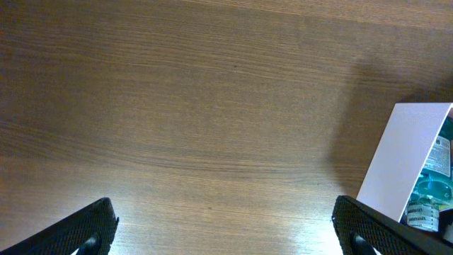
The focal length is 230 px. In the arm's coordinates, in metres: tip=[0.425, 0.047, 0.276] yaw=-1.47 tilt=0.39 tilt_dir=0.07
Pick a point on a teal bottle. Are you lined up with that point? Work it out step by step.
Teal bottle: pixel (432, 199)
Where the gripper would land: (225, 136)
Error right in the picture ≈ 0.282 m
Error up in the picture ≈ -0.077 m
Picture right, in the arm's axes = (cos(yaw), sin(yaw)) = (cos(-1.47), sin(-1.47)) = (0.101, -0.995)
Picture up, in the arm's axes = (-sin(yaw), cos(yaw)) = (0.995, 0.101)
Move = error right · picture right + error up · picture up = 0.282 · (0.101, -0.995) + (-0.077) · (0.995, 0.101) = (-0.048, -0.288) m
New position = tip + move = (0.425, 0.047) + (-0.048, -0.288) = (0.377, -0.241) m
Distance to move = √((-0.048)² + (-0.288)²) = 0.292 m
Lined up (within 0.02 m)? 0.292 ≥ 0.02, so no
